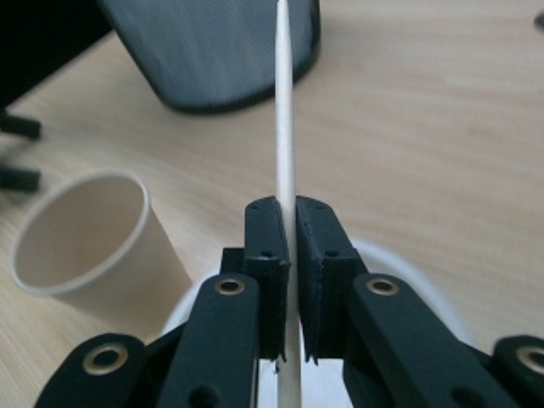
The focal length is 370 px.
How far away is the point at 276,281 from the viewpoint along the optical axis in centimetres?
7.7

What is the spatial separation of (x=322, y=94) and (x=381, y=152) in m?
0.093

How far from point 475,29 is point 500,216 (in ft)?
0.695

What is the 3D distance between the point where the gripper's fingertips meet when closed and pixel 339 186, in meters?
0.160

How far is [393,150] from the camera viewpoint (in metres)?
0.275

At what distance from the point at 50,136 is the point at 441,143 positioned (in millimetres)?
399

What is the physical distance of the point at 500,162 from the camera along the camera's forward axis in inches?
9.72

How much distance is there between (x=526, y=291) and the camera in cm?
19.4

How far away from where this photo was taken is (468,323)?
0.190 metres

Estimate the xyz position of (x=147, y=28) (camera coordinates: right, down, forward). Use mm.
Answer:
(-102, -143, 295)

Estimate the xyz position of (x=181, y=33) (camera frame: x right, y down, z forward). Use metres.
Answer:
(-0.073, -0.137, 0.292)

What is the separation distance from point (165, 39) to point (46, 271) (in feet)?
0.673

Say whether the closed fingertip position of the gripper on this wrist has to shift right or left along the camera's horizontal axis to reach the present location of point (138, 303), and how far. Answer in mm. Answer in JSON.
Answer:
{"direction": "left", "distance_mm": 73}

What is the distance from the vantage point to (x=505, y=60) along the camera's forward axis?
1.008ft

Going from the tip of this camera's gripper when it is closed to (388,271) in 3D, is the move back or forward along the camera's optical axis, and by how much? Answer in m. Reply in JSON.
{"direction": "forward", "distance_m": 0.058}

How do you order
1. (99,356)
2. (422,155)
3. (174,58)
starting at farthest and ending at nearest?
(174,58)
(422,155)
(99,356)

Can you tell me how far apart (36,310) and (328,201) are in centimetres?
22.3

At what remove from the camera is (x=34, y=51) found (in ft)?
3.489

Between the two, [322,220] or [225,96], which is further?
[225,96]

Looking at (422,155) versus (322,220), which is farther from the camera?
(422,155)

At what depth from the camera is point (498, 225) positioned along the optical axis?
0.721 feet

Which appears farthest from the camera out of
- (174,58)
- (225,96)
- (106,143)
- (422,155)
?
(106,143)

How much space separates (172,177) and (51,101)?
0.894 feet

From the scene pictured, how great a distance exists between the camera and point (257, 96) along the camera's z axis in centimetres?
34.0

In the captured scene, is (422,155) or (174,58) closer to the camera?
(422,155)

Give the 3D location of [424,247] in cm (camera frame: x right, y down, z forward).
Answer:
(8.9, 2.6, 22.2)

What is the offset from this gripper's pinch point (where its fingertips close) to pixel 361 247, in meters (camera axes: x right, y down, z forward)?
(0.039, 0.014, 0.066)
